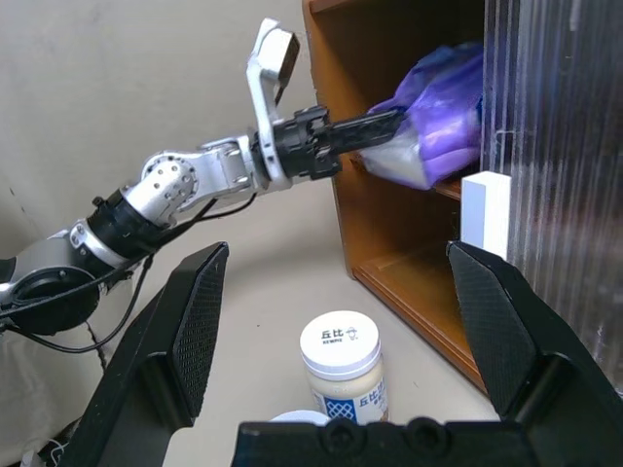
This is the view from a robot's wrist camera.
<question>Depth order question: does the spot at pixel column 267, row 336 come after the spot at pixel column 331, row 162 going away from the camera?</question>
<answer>yes</answer>
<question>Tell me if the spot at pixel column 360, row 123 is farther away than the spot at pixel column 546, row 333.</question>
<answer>yes</answer>
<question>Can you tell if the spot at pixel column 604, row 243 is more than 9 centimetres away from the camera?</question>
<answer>yes</answer>
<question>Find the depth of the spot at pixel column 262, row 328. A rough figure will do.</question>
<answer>about 40 centimetres</answer>
